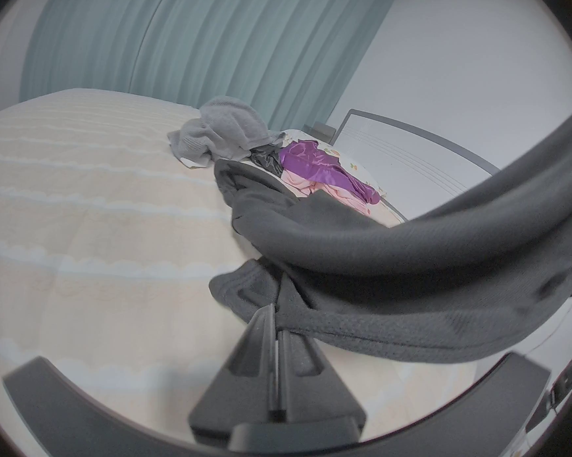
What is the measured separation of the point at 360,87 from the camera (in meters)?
1.080

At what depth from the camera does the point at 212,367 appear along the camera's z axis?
8.1 cm

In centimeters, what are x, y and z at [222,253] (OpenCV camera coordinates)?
(-6.0, 2.4, 15.4)

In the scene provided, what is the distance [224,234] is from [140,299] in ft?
0.335

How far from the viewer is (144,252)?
0.112 m

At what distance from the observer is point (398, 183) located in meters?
0.776

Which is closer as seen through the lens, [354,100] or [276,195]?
[276,195]

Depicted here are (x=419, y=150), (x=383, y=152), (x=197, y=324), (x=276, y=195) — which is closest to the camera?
(x=197, y=324)

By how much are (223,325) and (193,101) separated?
1.533 m

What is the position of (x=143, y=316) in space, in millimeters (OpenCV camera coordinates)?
(-91, 58, 81)

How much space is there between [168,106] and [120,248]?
2.914ft

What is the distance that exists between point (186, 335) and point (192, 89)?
154.4 centimetres

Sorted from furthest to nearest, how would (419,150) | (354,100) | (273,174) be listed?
(354,100) > (419,150) > (273,174)

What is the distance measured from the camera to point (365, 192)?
0.419 meters

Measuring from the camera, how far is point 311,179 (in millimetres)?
375

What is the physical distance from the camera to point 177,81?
858 mm

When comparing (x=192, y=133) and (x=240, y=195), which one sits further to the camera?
(x=192, y=133)

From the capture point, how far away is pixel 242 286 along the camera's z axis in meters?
0.125

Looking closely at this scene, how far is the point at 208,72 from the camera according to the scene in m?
0.893

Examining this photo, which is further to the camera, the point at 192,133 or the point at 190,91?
the point at 190,91

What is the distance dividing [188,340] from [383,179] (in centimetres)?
103.9

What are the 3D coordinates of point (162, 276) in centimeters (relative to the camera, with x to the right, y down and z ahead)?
(-9.3, 3.7, 10.9)

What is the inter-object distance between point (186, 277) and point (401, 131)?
1138 millimetres
